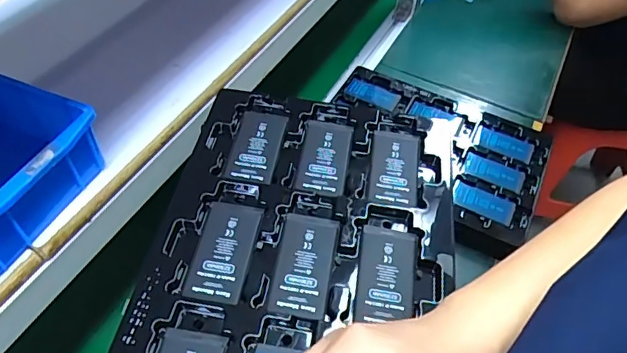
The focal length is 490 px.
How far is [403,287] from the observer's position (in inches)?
14.30

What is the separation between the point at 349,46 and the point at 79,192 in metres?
0.748

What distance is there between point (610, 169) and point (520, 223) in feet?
3.893

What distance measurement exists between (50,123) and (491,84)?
2.321 feet

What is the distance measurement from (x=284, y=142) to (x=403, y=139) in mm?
109

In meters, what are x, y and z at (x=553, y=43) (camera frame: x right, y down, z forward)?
(0.456, -0.253, 0.928)

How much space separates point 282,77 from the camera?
3.226 ft

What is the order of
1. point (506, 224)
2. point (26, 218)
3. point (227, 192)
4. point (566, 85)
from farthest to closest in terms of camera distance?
point (566, 85) → point (506, 224) → point (227, 192) → point (26, 218)

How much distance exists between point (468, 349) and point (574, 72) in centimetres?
97.8

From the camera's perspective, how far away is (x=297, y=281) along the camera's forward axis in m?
0.363

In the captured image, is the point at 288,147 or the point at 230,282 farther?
the point at 288,147

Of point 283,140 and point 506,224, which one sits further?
point 506,224

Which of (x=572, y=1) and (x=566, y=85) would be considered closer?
(x=572, y=1)

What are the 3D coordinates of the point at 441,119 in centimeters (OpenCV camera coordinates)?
(19.4, -8.6, 74.1)

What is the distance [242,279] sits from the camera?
35.9cm

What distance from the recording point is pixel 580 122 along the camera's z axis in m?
1.160

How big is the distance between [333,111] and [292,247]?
0.507 feet

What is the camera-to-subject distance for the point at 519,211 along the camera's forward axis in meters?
0.652

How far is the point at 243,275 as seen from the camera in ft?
1.185

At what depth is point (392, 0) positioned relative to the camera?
1033 mm

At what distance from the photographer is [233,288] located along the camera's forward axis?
0.356 meters

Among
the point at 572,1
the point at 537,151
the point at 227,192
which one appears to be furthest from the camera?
the point at 572,1

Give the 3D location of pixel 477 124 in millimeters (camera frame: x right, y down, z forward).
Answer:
(250, -78, 744)
